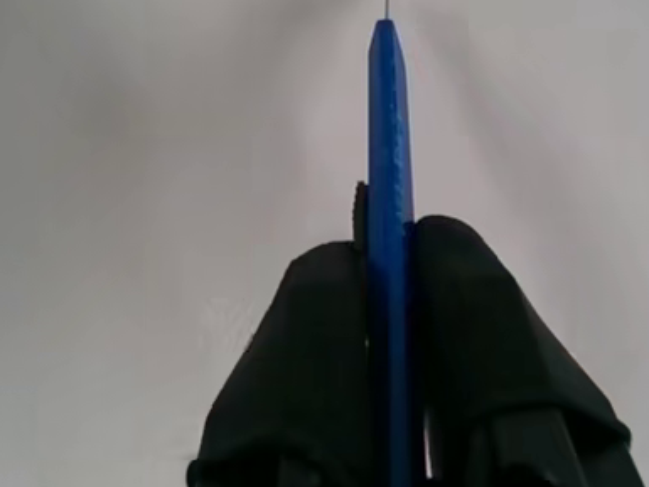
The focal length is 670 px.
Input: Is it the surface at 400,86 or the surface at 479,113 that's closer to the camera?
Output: the surface at 400,86
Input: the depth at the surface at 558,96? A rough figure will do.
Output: about 16 centimeters
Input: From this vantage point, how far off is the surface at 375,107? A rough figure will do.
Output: about 10 centimeters
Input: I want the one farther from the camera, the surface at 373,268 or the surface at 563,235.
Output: the surface at 563,235
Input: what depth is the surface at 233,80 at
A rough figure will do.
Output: about 16 centimeters
